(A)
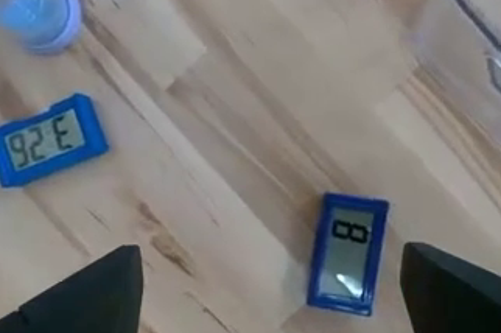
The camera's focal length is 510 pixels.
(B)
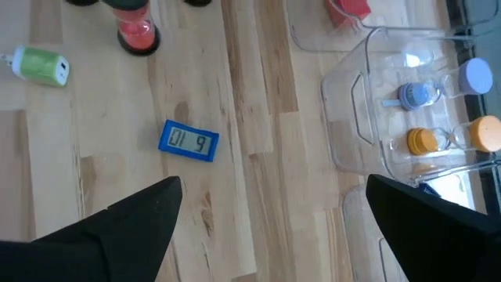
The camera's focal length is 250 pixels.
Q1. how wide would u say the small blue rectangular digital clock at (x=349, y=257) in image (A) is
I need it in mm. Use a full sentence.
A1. Edge to edge, the small blue rectangular digital clock at (x=349, y=257) in image (A) spans 35 millimetres.

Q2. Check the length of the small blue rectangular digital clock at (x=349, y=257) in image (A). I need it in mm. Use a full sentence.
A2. Physically, the small blue rectangular digital clock at (x=349, y=257) in image (A) is about 61 millimetres in length.

